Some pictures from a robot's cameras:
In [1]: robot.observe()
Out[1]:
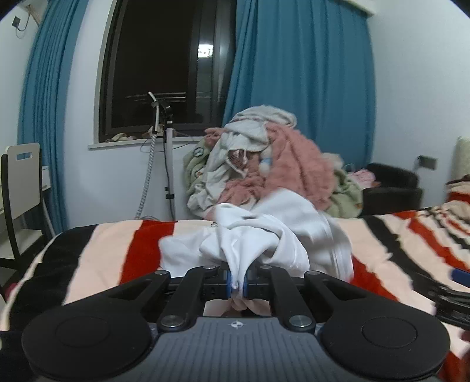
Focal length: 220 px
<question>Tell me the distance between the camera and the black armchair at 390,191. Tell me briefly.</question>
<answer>About 106.5 centimeters.</answer>
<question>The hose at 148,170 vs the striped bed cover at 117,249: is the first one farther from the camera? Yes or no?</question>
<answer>yes</answer>
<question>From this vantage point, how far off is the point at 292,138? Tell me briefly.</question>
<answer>Maybe 103.6 centimeters.</answer>
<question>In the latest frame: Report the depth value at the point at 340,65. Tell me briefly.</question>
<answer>Estimated at 143.3 centimeters.</answer>
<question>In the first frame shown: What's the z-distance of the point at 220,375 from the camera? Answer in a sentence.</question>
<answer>I'd say 4.0 centimeters.</answer>
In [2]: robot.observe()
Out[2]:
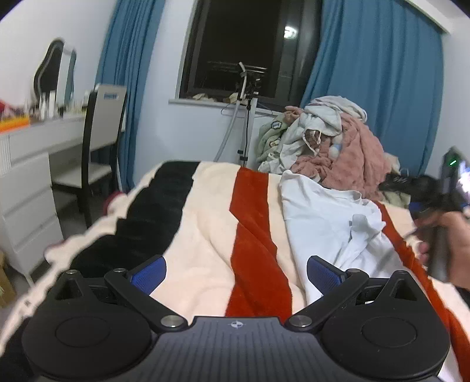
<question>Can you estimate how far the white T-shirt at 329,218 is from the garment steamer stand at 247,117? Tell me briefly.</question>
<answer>Roughly 106.3 centimeters in a straight line.</answer>
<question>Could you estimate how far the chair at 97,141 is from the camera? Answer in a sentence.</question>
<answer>I'd estimate 93.9 centimeters.</answer>
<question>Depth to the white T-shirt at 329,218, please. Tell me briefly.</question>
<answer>Maybe 42.9 centimeters.</answer>
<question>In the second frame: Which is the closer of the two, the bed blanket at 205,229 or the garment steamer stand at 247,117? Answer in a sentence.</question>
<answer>Pretty sure it's the bed blanket.</answer>
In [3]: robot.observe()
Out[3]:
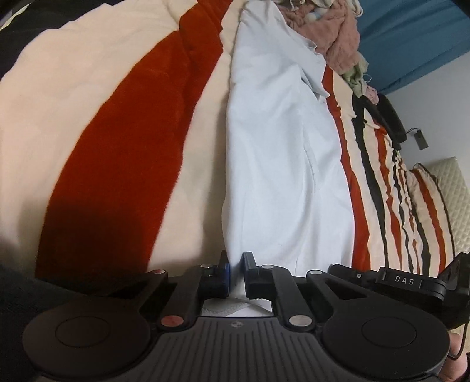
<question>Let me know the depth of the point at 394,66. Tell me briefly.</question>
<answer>About 128.5 centimeters.</answer>
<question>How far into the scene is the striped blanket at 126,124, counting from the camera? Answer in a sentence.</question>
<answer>It's roughly 14.9 centimeters from the lens.</answer>
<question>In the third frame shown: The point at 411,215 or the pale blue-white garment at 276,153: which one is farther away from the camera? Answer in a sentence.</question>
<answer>The point at 411,215 is more distant.</answer>
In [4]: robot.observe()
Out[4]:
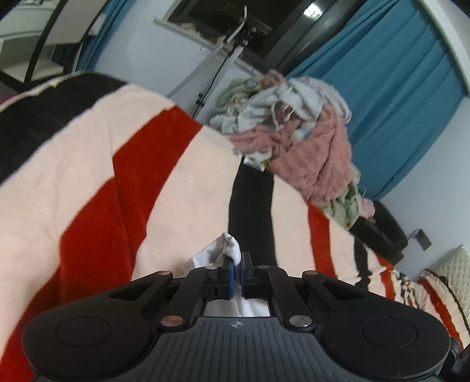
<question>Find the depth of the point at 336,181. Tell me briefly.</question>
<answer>Depth: 108.0 centimeters.</answer>
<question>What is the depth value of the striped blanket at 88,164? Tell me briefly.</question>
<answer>Around 20.1 centimeters.</answer>
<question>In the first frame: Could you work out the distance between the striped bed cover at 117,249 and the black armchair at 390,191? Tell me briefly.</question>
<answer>Just about 134.6 centimeters.</answer>
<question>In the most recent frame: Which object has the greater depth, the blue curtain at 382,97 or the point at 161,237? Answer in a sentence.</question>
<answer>The blue curtain at 382,97 lies farther out.</answer>
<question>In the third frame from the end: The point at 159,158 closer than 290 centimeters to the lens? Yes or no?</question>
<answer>yes</answer>
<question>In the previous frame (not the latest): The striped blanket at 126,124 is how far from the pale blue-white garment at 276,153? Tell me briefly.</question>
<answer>approx 14.5 centimeters</answer>
